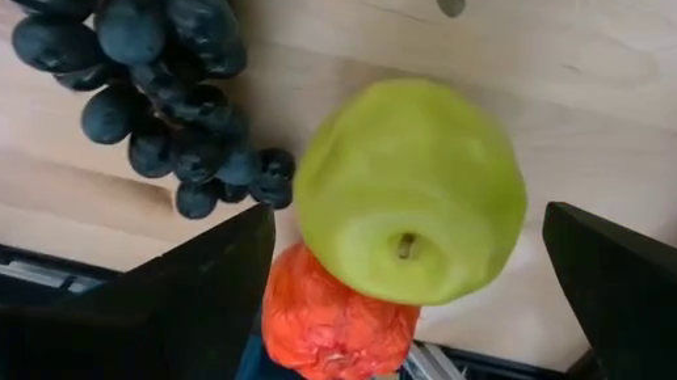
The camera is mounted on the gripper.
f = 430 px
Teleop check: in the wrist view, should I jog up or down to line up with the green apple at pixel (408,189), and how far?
Up by 0.2 inches.
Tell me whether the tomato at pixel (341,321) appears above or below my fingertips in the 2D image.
Below.
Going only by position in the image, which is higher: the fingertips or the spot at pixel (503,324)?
The fingertips.
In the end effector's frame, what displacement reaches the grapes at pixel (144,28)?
Left by 2.8 inches / up by 1.8 inches / forward by 0.8 inches.
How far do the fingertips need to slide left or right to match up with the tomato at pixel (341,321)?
Left by 0.9 inches.
